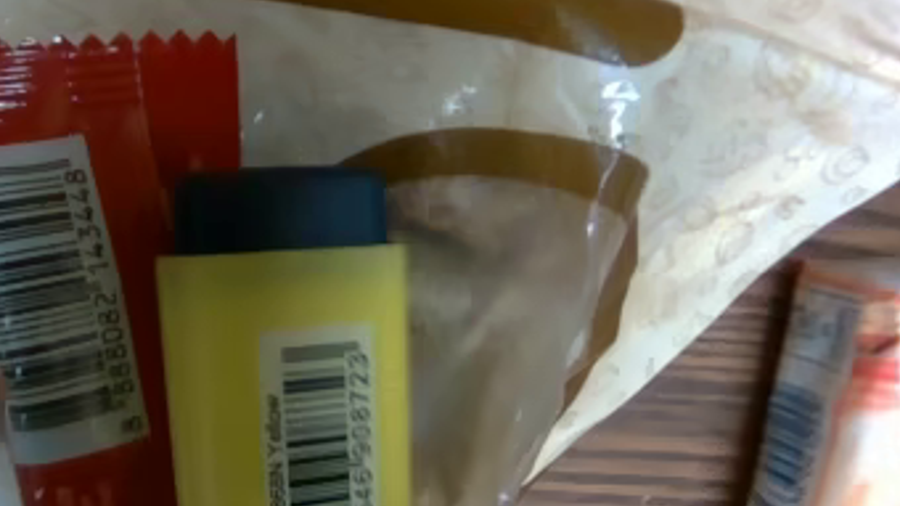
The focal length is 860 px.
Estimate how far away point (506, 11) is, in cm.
8.6
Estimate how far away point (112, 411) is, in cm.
9.4
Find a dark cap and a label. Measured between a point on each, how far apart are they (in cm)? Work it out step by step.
Dark cap: at (252, 210), depth ≈ 8.4 cm
Label: at (11, 192), depth ≈ 8.8 cm
Difference across the image ≈ 2.5 cm
Depth difference = 8.8 − 8.4 = 0.4 cm
Total distance = √(difference across the image² + depth difference²) = √(2.5² + 0.4²) = 2.5 cm
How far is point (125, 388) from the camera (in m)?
0.094
